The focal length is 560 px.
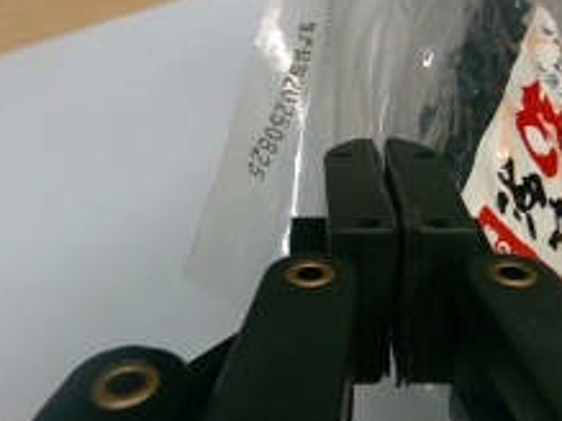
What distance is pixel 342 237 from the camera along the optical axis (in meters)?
0.085

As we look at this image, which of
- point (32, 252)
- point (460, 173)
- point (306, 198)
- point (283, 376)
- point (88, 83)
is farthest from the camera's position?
point (88, 83)

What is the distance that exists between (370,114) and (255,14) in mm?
186

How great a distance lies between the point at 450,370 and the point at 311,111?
0.308 feet

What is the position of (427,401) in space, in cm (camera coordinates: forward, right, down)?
(20.5, 5.5, 7.2)

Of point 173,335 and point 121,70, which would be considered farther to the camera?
point 121,70

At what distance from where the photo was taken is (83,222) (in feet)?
0.774

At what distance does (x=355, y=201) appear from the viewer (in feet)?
0.308

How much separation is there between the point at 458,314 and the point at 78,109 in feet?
0.746

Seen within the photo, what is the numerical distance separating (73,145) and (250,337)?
0.213 metres

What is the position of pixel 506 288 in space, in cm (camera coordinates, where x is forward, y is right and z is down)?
(7.2, 3.0, 1.0)

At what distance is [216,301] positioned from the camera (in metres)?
0.219

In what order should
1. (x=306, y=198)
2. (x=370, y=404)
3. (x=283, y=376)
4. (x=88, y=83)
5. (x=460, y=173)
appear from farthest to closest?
1. (x=88, y=83)
2. (x=370, y=404)
3. (x=306, y=198)
4. (x=460, y=173)
5. (x=283, y=376)

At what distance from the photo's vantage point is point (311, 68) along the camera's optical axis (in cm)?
16.4

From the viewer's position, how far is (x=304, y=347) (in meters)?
0.064

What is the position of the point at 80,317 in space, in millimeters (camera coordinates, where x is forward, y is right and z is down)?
(215, -73, 40)

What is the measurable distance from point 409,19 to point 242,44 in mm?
153

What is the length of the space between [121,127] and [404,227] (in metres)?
0.201

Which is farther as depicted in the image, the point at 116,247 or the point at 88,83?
the point at 88,83

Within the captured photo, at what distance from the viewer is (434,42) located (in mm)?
156

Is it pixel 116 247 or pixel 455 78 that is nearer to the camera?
pixel 455 78

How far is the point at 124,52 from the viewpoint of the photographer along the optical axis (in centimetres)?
28.6

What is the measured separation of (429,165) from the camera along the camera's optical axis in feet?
0.342
